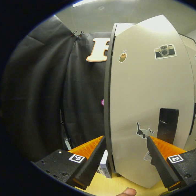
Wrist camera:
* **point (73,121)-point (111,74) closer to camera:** point (111,74)
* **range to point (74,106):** 725 millimetres
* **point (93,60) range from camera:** 665 millimetres
